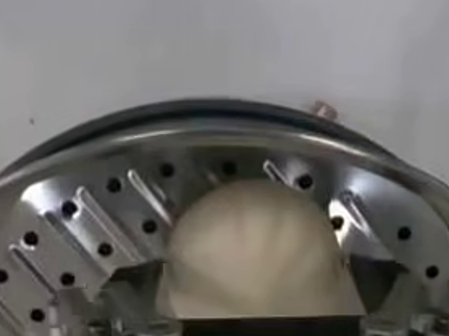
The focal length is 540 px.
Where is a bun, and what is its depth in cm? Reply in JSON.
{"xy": [252, 252], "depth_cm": 23.5}
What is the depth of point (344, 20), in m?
0.377
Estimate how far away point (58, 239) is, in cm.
25.5
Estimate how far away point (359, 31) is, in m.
0.379
